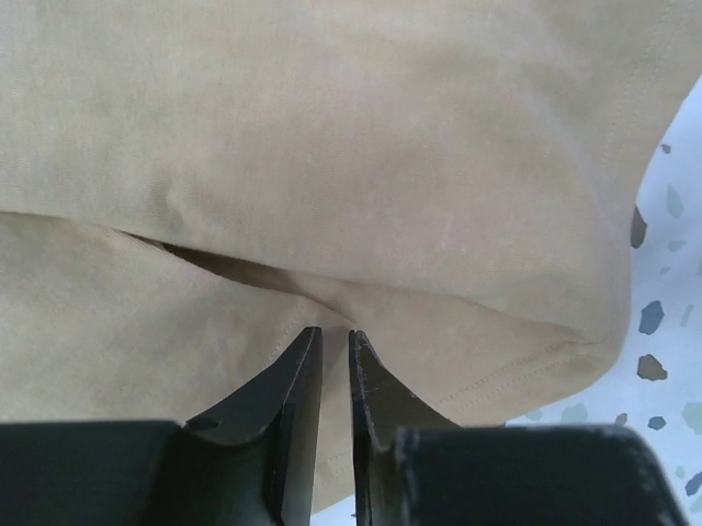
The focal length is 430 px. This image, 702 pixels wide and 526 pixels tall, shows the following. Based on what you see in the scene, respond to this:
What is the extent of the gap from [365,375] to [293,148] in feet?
0.234

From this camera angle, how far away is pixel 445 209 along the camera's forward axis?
5.47 inches

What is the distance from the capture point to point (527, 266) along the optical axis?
0.139m

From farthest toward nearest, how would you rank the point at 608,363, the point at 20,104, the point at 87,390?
the point at 608,363, the point at 87,390, the point at 20,104

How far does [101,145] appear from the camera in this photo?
0.121 metres

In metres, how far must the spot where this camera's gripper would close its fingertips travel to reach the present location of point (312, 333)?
0.013

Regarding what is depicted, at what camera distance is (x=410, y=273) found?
0.139 m

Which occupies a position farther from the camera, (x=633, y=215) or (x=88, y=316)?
(x=633, y=215)

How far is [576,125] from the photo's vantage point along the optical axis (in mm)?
154

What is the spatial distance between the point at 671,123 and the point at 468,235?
9.8cm

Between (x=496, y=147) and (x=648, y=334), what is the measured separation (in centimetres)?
12.1

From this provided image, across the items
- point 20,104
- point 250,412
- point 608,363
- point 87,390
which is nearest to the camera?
point 250,412

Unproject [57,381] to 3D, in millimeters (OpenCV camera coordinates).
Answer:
(-99, 38, 139)

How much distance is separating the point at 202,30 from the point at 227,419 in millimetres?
109

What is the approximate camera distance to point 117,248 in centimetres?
13.3

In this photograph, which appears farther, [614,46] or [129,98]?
[614,46]

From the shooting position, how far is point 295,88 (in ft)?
0.417

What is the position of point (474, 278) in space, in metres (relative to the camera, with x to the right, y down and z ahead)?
(0.038, 0.004, 0.140)

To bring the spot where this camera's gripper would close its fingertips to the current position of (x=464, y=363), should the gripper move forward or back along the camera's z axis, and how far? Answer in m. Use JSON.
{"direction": "forward", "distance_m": 0.025}

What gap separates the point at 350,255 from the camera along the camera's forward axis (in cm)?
13.8

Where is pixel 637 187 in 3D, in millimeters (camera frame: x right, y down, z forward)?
(111, -31, 168)

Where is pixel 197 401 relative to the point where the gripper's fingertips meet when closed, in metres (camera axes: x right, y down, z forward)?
(-0.049, 0.023, 0.002)

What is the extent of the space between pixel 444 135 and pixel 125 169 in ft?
0.320

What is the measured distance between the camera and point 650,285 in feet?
0.603

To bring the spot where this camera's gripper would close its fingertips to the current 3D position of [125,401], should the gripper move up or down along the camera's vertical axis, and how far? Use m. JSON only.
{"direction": "down", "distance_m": 0.022}

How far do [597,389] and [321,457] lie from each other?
0.127 metres

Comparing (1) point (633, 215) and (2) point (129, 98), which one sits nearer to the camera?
(2) point (129, 98)
